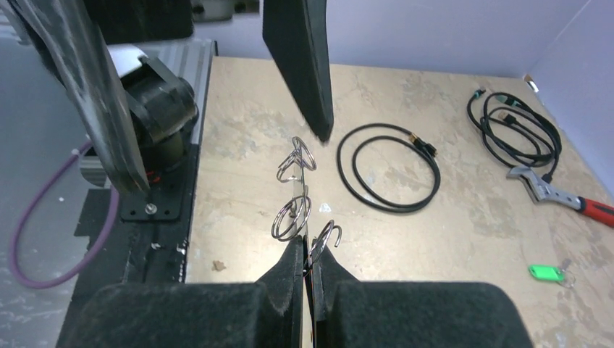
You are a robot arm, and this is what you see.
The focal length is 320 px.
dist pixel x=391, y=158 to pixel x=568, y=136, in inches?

17

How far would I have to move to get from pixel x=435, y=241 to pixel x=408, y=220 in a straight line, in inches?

2

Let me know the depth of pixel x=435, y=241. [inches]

18

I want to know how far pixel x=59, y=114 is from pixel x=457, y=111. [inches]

27

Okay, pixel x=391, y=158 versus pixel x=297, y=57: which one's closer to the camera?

pixel x=297, y=57

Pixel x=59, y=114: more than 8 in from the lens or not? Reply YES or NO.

YES

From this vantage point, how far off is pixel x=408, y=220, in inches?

18

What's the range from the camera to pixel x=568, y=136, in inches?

25

